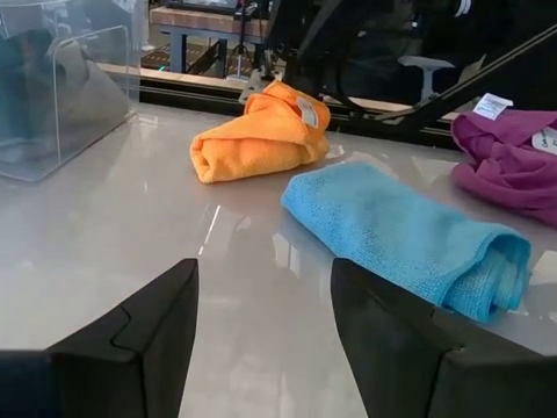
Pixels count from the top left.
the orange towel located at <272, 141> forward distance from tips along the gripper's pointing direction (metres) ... 0.260
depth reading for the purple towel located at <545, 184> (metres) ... 0.325
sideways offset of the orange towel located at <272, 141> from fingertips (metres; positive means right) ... 0.024
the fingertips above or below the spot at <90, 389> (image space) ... above
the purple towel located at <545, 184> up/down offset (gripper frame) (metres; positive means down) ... 0.032
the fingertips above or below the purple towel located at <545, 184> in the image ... below
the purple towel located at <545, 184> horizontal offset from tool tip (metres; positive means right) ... 0.261
